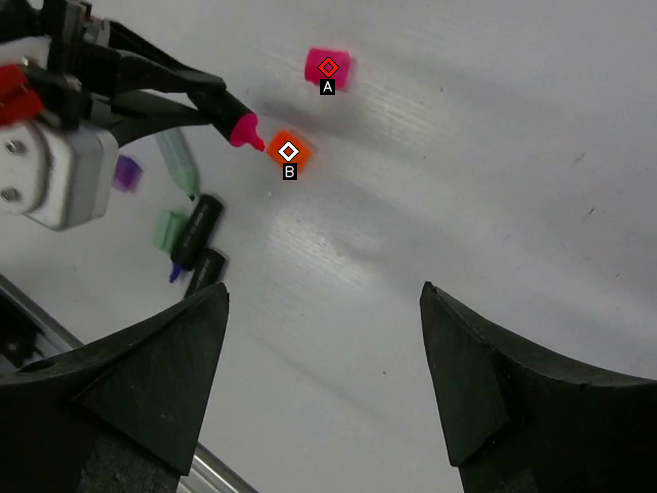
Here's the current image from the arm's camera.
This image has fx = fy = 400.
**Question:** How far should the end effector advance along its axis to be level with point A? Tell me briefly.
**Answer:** Around 21.5 centimetres forward.

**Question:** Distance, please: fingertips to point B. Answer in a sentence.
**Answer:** It's 19.9 centimetres.

